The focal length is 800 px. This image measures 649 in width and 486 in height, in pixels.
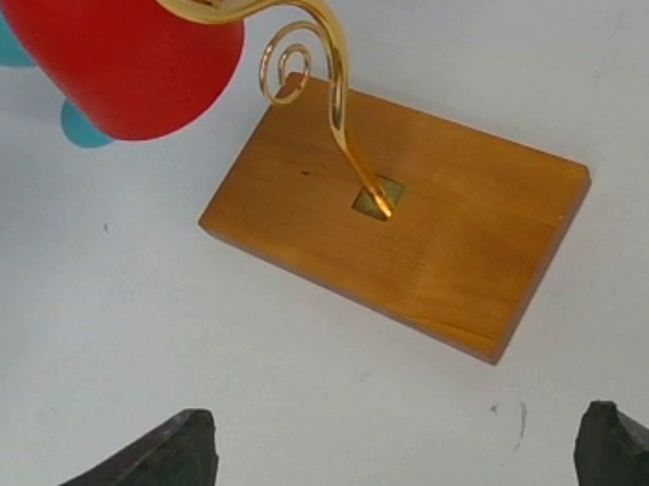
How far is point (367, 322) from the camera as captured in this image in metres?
0.47

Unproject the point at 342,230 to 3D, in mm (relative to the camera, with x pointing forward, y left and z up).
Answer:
(478, -12, 7)

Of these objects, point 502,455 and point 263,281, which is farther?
point 263,281

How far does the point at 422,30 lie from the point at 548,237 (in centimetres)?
19.1

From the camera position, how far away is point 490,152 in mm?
460

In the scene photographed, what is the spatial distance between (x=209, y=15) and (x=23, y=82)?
1.357ft

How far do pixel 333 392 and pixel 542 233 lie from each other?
0.487 feet

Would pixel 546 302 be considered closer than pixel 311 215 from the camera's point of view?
Yes

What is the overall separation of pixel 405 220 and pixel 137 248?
19.9 centimetres

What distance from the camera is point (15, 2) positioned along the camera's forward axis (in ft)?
1.00

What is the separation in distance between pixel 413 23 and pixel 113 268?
0.859 feet

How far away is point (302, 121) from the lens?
1.723 feet

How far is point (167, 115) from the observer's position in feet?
1.15

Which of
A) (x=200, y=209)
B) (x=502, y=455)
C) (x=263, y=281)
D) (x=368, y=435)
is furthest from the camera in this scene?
(x=200, y=209)

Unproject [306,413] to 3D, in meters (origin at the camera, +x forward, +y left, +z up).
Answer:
(0.458, 0.010, -0.099)

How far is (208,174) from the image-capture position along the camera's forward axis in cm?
56.3

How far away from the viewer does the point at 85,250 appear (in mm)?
576

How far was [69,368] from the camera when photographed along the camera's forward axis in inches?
21.18

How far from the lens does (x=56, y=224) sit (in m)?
0.60

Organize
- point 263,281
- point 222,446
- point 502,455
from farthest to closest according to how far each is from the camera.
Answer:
point 263,281 → point 222,446 → point 502,455

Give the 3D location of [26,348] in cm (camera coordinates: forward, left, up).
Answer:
(55.9, 20.1, -7.3)

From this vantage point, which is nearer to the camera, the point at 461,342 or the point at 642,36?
the point at 461,342

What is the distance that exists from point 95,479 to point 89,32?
233mm
